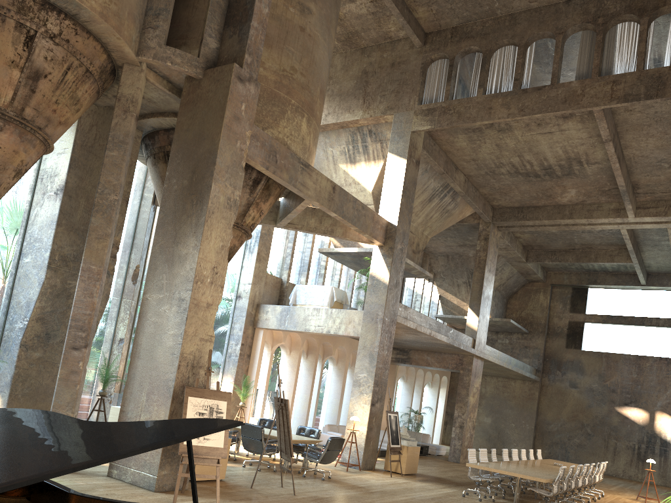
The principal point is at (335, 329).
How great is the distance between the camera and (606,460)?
26257 mm

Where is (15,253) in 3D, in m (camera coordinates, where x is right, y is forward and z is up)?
(-19.25, 34.63, 4.54)

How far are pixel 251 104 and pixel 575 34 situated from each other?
13192mm

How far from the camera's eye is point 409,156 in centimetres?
1502

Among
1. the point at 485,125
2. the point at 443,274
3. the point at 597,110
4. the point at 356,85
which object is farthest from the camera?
the point at 443,274

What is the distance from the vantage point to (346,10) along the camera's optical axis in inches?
588

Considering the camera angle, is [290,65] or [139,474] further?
[290,65]

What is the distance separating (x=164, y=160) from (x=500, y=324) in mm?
19623

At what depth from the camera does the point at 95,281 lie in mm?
8702

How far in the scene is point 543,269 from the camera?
28.3 meters

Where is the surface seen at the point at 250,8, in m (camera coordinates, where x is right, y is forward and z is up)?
(-1.34, 9.08, 5.06)

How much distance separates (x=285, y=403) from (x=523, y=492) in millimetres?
7943

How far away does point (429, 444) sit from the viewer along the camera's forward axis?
22.3 meters

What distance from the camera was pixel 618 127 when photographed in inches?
564

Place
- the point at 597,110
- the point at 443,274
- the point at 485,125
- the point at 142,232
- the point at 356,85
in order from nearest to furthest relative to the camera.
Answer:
the point at 597,110 → the point at 142,232 → the point at 485,125 → the point at 356,85 → the point at 443,274

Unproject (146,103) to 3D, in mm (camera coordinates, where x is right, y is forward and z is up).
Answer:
(-3463, 10549, 4146)

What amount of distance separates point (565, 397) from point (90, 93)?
24853 millimetres

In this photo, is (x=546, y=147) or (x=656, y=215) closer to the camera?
(x=546, y=147)

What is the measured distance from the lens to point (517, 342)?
29048 millimetres

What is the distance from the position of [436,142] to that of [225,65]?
9.18m

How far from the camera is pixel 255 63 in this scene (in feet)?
30.0

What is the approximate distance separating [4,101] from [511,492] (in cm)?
1317

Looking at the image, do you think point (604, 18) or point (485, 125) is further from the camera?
point (485, 125)
